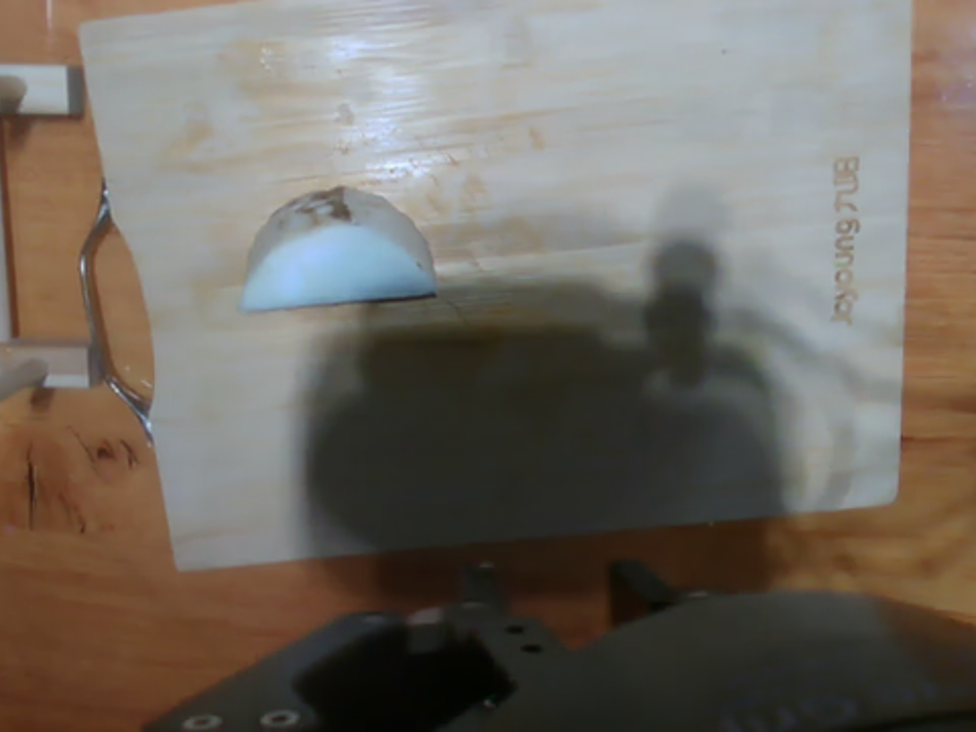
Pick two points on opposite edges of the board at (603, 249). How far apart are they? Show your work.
Physical span ≈ 32.4 cm
Endpoints: (146, 292), (905, 222)
Span in the image = sqrt((905 - 146)^2 + (292 - 222)^2) = 762 px
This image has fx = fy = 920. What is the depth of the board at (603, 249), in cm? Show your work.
Distance = focal length * physical span / span in the image = 920 * 32.4 / 762 = 39.1 cm
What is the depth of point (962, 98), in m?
0.38
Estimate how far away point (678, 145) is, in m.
0.38
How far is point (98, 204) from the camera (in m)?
0.41
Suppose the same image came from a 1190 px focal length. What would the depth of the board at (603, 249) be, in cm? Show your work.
Distance = focal length * physical span / span in the image = 1190 * 32.4 / 762 = 50.6 cm
